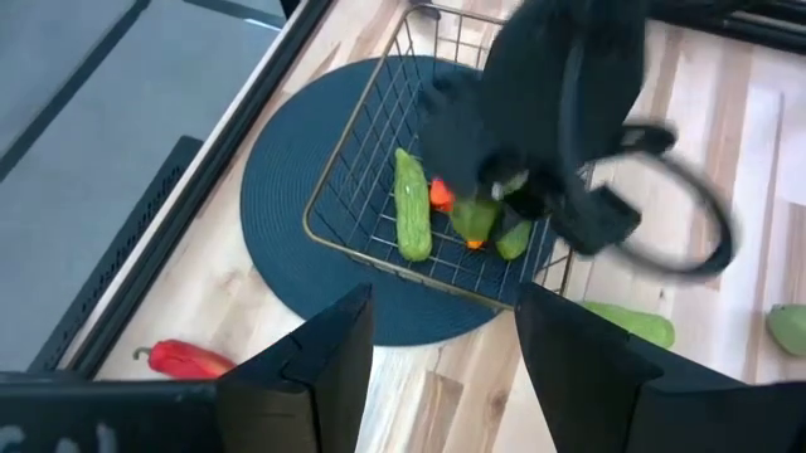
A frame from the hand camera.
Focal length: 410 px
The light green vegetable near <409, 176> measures 35 millimeters across.
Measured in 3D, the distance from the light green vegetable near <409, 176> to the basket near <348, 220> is 89 millimeters.
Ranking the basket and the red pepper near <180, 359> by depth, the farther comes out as the basket.
